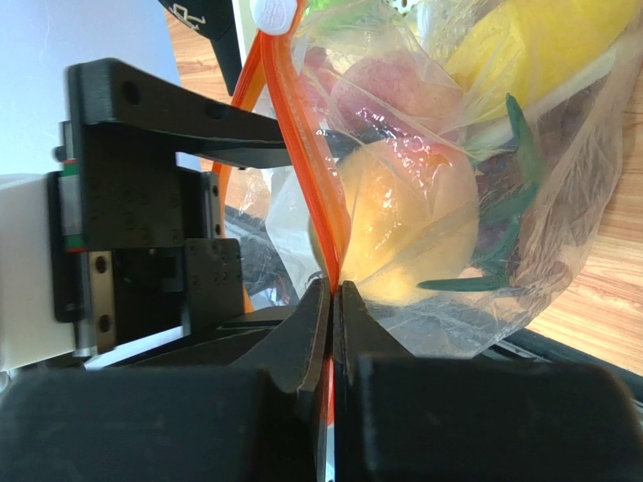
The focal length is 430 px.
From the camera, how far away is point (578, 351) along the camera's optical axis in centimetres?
35.2

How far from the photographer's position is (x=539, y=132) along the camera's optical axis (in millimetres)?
277

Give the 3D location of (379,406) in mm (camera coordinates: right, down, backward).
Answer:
(4, 13, -33)

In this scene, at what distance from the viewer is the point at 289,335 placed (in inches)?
3.77

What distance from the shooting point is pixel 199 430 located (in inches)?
1.24

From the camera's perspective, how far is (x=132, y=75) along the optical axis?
0.457 ft

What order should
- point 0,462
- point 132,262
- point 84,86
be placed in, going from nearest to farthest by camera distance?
point 0,462, point 84,86, point 132,262

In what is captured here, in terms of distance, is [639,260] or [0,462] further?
[639,260]

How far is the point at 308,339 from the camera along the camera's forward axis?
93 millimetres

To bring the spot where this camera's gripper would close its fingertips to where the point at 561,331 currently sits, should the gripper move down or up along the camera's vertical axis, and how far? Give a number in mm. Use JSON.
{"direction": "down", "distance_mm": 59}

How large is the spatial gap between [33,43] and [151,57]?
0.610 ft

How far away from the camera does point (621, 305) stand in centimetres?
30.6

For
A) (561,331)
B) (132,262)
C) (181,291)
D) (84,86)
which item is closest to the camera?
(84,86)

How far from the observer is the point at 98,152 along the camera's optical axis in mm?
140

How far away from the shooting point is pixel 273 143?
0.581ft

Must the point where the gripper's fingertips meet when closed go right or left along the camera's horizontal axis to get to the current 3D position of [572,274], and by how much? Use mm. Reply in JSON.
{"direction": "right", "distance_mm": 186}

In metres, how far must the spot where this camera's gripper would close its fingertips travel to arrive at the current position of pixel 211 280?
0.069

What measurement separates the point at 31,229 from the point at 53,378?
11.5 centimetres

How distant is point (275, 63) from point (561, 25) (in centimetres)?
21.3

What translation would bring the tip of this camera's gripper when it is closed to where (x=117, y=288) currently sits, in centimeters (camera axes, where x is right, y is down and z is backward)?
(-7.5, 0.0, -0.5)

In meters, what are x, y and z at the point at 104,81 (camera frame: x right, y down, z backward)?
(-0.067, -0.049, -0.133)

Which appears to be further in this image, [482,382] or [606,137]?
[606,137]

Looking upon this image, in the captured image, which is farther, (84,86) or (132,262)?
(132,262)

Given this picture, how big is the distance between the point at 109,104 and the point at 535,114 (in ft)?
0.829

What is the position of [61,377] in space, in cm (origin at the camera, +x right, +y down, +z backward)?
(-2.1, 1.1, -3.5)

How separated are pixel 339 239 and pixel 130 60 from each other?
2.659 feet

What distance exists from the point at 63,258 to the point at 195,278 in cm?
5.5
